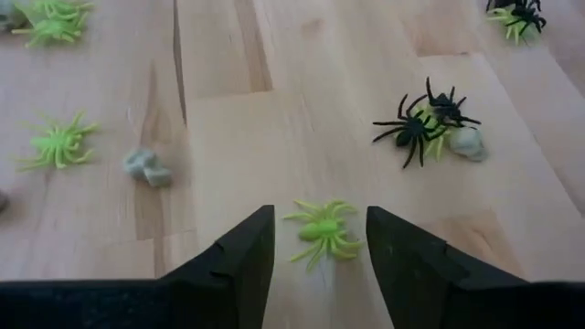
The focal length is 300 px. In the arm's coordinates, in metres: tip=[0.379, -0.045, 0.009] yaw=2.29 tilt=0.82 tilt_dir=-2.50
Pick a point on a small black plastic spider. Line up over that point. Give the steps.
Small black plastic spider: at (528, 16)
Where the gripper would land: (316, 229)
Error right in the picture ≈ 0.136 m
Error up in the picture ≈ 0.134 m
Picture right, in the arm's axes = (cos(yaw), sin(yaw)) = (cos(2.29), sin(2.29)) = (-0.659, 0.752)
Picture up, in the arm's axes = (-sin(yaw), cos(yaw)) = (-0.752, -0.659)
Move = error right * picture right + error up * picture up = 0.136 * (-0.659, 0.752) + 0.134 * (-0.752, -0.659) = (-0.190, 0.014) m
Goal = tip + move = (0.379, -0.045) + (-0.190, 0.014) = (0.189, -0.031) m
Distance to move = sqrt((-0.190)^2 + 0.014^2) = 0.191 m
Already lined up (within 0.02 m)? 0.191 >= 0.02, so no
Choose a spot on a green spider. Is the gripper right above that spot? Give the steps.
Green spider: at (56, 145)
Where the gripper would land: (316, 229)
Error right in the picture ≈ -0.110 m
Error up in the picture ≈ 0.031 m
Picture right, in the arm's axes = (cos(yaw), sin(yaw)) = (cos(2.29), sin(2.29)) = (-0.659, 0.752)
Picture up, in the arm's axes = (-sin(yaw), cos(yaw)) = (-0.752, -0.659)
Move = error right * picture right + error up * picture up = -0.110 * (-0.659, 0.752) + 0.031 * (-0.752, -0.659) = (0.049, -0.103) m
Goal = tip + move = (0.379, -0.045) + (0.049, -0.103) = (0.428, -0.148) m
Distance to move = sqrt(0.049^2 + (-0.103)^2) = 0.114 m
Lined up (within 0.02 m)? 0.114 >= 0.02, so no
